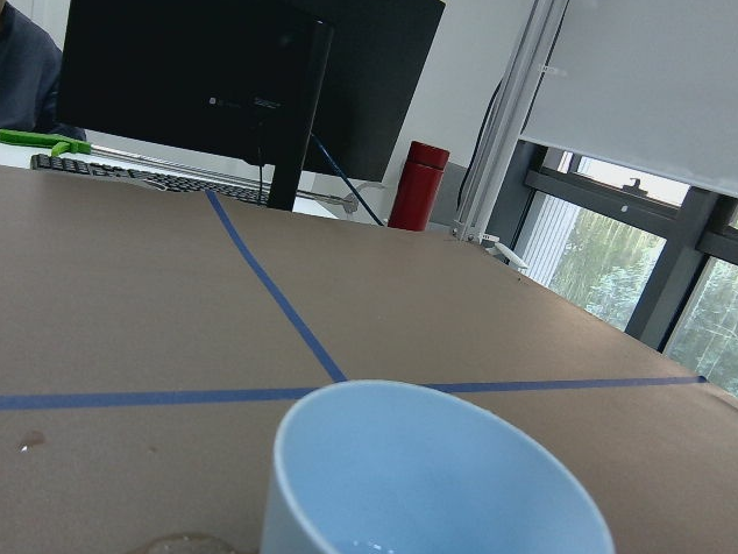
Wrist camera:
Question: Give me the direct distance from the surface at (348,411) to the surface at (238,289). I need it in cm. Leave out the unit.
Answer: 27.8

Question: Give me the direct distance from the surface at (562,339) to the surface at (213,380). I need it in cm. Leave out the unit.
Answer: 35.4

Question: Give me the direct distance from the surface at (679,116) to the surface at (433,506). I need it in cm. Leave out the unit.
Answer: 209.0

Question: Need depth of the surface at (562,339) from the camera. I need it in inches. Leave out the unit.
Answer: 20.4

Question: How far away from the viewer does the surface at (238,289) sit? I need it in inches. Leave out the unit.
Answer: 16.1

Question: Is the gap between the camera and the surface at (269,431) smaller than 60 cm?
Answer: yes

